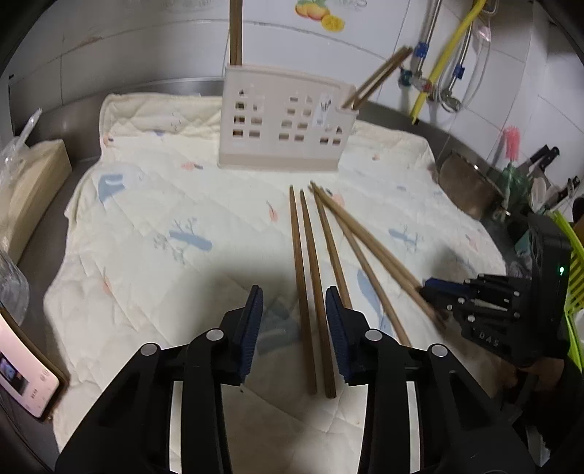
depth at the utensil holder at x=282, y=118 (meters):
0.25
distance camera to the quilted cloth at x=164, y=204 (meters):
0.21
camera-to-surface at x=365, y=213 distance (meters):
0.27
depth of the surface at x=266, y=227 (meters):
0.22
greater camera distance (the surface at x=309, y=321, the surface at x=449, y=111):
surface at x=449, y=111
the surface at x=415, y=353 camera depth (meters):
0.07
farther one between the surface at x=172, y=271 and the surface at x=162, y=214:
surface at x=162, y=214
